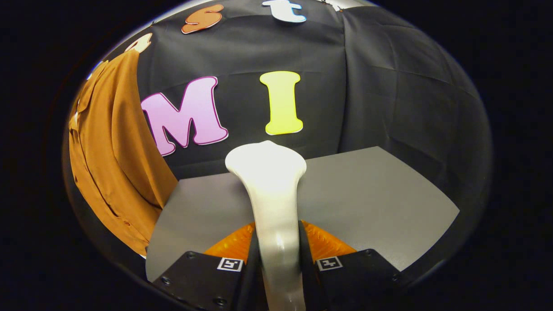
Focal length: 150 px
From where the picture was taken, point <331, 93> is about 65.4 centimeters away.
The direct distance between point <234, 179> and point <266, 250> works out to 20.3 centimeters.
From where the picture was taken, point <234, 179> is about 28.3 centimeters away.
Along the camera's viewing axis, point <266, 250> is 9.8 centimeters out.
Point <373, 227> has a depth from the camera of 14.5 centimeters.
